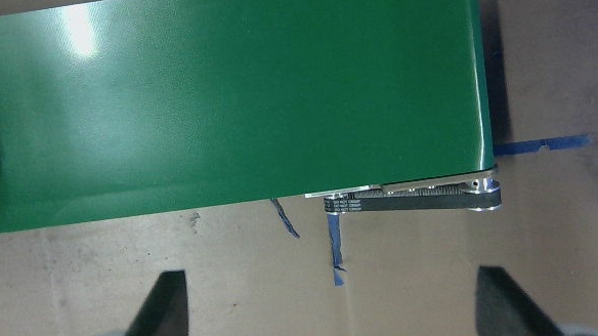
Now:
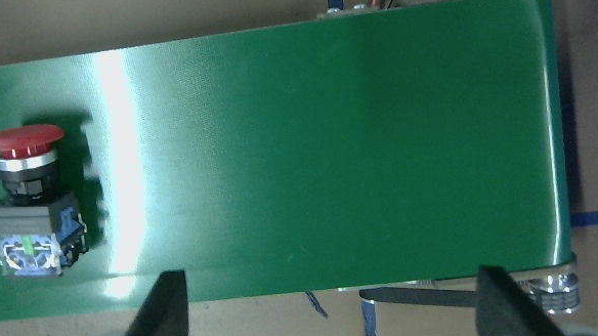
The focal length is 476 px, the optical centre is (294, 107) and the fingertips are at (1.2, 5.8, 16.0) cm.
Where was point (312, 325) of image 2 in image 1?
[286, 245]
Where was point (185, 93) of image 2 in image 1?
[158, 36]
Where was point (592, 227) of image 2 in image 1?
[519, 155]
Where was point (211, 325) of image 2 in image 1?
[198, 247]
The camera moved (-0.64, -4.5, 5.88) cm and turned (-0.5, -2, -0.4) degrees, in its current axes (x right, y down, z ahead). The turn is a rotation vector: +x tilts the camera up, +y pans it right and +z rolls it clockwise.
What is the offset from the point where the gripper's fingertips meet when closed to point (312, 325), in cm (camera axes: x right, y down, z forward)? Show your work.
In image 1: (286, 245)
Lens distortion: small
Without the rotation = (286, 245) rotated by (0.5, 2, 0.4) degrees = (302, 241)
Disparity in y = 241 - 325 = -84 px
Pixels from centre = 241 - 107 = 134 px
Depth = (focal length * move down - pixels from centre * move ahead) / disparity = (476 * (-4.5) - 134 * 5.88) / (-84) = (-2142 - 787.92) / (-84) = -2929.92 / (-84) = 34.9 cm
Right of the camera = (x - centre x) * depth / focal length = (312 - 294) * 34.9 / 476 = 1.3 cm
Down from the camera = (y - centre y) * depth / focal length = (325 - 107) * 34.9 / 476 = 16.0 cm
Offset = (right, down, depth) - fingertips = (1.3, 16.0, 34.9) - (1.2, 5.8, 16.0) = (0.1, 10.2, 18.9) cm
Between the fingers? no
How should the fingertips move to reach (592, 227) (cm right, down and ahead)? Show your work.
In image 1: (519, 155)
Lens distortion: small
Without the rotation = (519, 155) rotated by (0.5, 2, 0.4) degrees = (539, 153)
Disparity in y = 153 - 227 = -74 px
Pixels from centre = 153 - 107 = 46 px
Depth = (focal length * move down - pixels from centre * move ahead) / disparity = (476 * (-4.5) - 46 * 5.88) / (-74) = (-2142 - 270.48) / (-74) = -2412.48 / (-74) = 32.6 cm
Right of the camera = (x - centre x) * depth / focal length = (592 - 294) * 32.6 / 476 = 20.4 cm
Down from the camera = (y - centre y) * depth / focal length = (227 - 107) * 32.6 / 476 = 8.2 cm
Offset = (right, down, depth) - fingertips = (20.4, 8.2, 32.6) - (1.2, 5.8, 16.0) = (19.2, 2.4, 16.6) cm
Between the fingers? no
